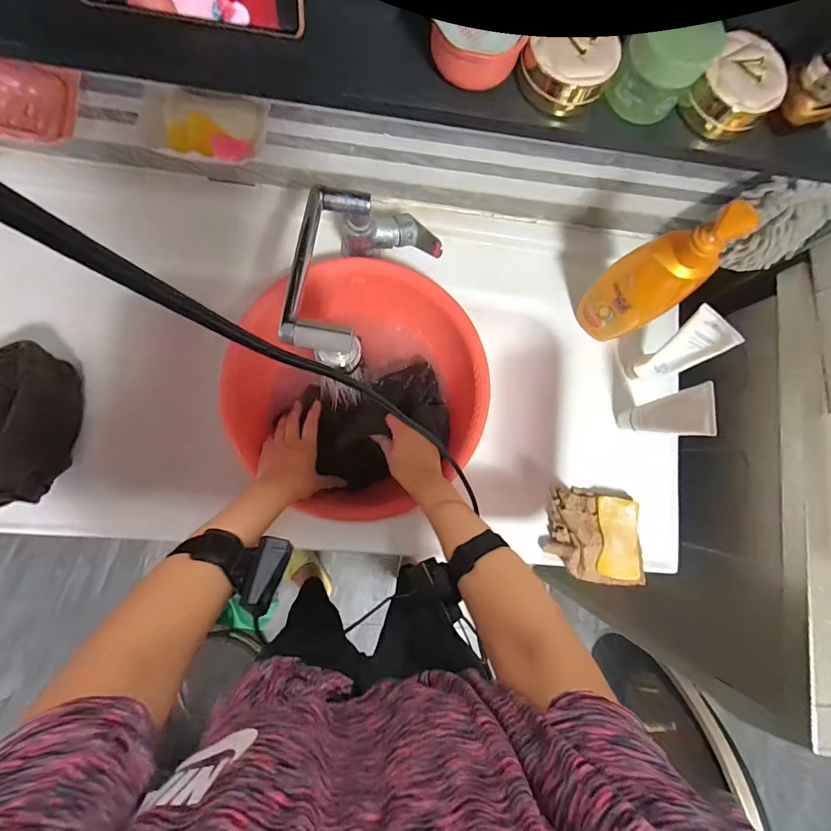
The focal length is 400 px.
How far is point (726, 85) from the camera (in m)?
0.311
